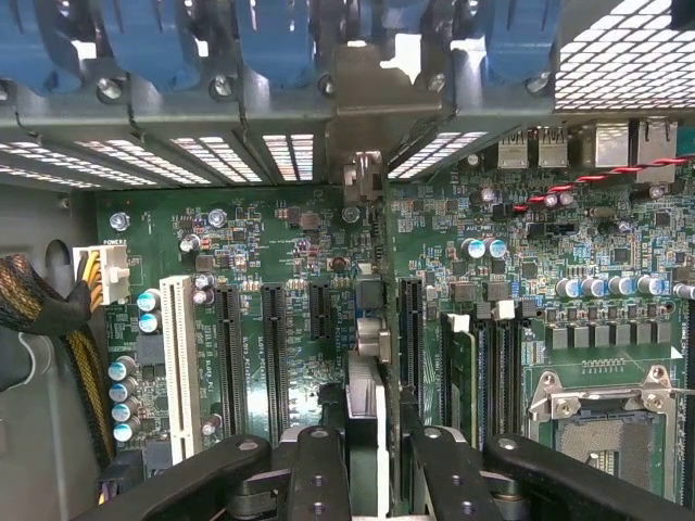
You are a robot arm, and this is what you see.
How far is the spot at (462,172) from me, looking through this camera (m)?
0.19 metres
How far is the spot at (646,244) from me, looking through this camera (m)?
0.20 metres
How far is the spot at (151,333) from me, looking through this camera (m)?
0.19 metres
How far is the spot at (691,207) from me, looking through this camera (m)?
0.20 metres
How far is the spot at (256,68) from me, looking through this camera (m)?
0.07 metres
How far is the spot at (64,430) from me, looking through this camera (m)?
0.17 metres
